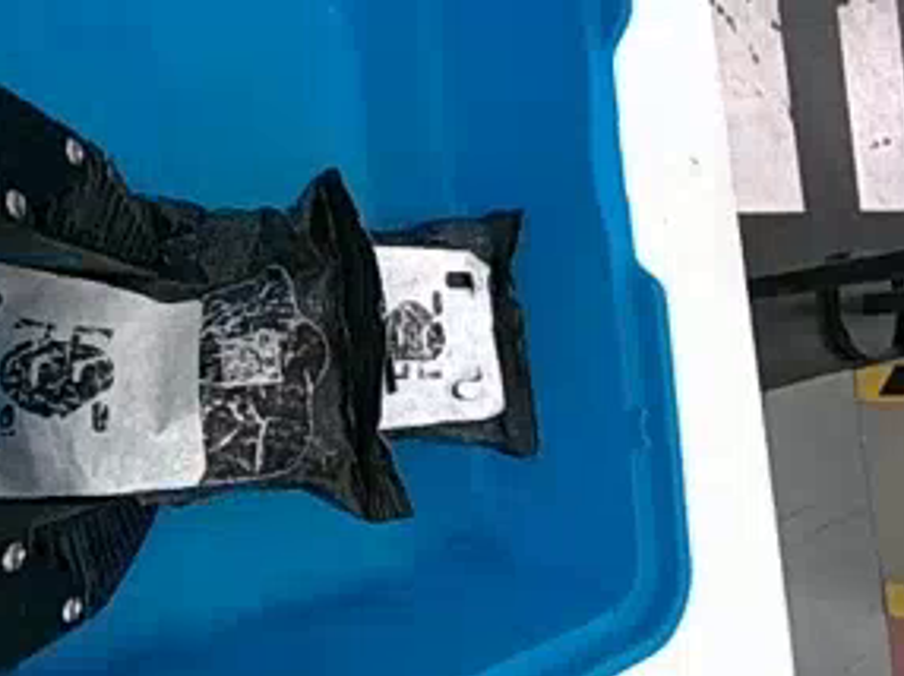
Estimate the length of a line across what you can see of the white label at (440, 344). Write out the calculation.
Physical size: about 5.8 cm
Edge pixels: (439, 249), (442, 420)
Size in pixels = sqrt((442 - 439)^2 + (420 - 249)^2) = 171 px
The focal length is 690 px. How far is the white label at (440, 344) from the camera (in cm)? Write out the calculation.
Depth = focal length * physical size / size in pixels = 690 * 5.8 / 171 = 23.4 cm
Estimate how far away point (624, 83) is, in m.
0.33
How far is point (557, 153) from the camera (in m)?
0.23
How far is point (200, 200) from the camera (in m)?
0.23
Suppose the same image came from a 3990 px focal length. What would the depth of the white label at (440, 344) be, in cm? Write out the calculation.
Depth = focal length * physical size / size in pixels = 3990 * 5.8 / 171 = 135.3 cm
